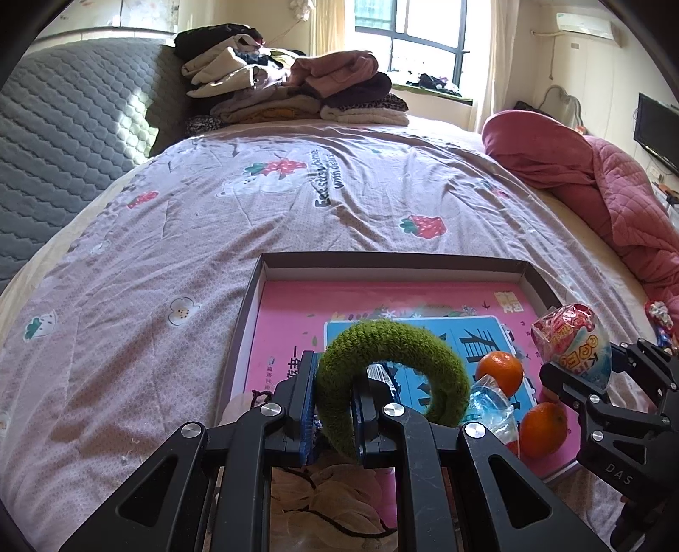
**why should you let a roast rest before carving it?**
resting lets the juices settle back into the meat so it stays moist when you slice it.

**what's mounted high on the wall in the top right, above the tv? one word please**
aircon

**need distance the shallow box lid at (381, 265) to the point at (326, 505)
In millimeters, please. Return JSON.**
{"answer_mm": 207}

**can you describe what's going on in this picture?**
a black gripper is holding a fuzzy green ring over a shallow box on a bed, with some fruit and packaged items in the box. another black gripper on the right has a shiny wrapped item. behind them are folded clothes, a bunched-up pink quilt and a bright window.

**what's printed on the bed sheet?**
strawberries, small flowers and some lettering

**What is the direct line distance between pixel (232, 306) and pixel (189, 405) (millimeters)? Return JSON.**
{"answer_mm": 97}

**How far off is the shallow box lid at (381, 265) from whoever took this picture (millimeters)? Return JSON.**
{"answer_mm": 249}

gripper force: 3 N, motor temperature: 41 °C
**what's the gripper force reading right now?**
3 N

